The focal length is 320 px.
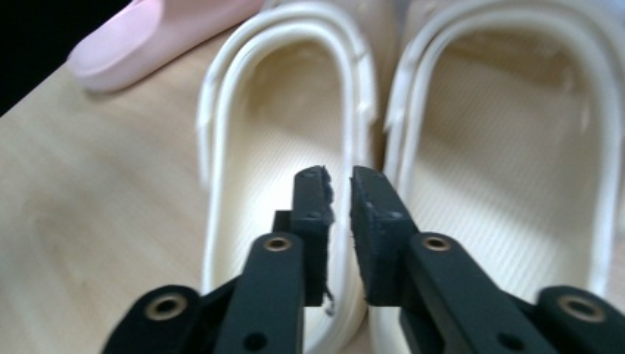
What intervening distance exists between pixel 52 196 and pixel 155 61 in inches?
6.29

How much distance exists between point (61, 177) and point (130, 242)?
11.6 centimetres

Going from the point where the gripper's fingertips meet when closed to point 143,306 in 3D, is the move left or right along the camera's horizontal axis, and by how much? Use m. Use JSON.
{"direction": "left", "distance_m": 0.037}

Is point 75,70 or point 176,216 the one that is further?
point 75,70

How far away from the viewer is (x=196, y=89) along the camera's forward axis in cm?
30.5

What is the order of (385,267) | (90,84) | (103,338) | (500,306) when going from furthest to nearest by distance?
(90,84) > (103,338) > (385,267) > (500,306)

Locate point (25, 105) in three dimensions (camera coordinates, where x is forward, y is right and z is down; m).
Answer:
(0.358, -0.322, -0.080)

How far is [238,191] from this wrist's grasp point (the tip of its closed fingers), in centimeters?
12.9

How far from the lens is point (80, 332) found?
0.216 meters

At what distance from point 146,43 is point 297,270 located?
13.36 inches

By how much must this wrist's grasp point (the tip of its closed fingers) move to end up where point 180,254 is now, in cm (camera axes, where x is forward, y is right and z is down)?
(11.4, -10.2, 4.8)

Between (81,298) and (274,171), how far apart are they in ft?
0.544

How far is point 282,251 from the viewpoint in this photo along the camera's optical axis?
0.216 ft

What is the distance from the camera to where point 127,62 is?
315 mm

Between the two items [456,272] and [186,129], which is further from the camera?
[186,129]

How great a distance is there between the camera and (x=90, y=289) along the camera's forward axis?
23.0 cm

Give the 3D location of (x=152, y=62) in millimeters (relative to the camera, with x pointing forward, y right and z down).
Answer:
(327, -163, -117)

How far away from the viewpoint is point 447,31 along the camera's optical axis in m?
0.173

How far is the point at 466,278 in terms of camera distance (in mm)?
57

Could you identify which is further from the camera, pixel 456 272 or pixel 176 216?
pixel 176 216

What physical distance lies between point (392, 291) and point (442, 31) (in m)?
0.155

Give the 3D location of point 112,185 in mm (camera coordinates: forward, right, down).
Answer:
(272, -170, 7)

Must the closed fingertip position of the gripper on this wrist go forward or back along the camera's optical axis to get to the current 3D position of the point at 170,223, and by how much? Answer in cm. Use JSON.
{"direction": "forward", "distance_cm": 12.8}

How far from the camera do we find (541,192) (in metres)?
0.176

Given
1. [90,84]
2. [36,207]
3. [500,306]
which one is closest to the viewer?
[500,306]

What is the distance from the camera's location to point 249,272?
0.059m

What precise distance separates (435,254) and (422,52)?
5.72 inches
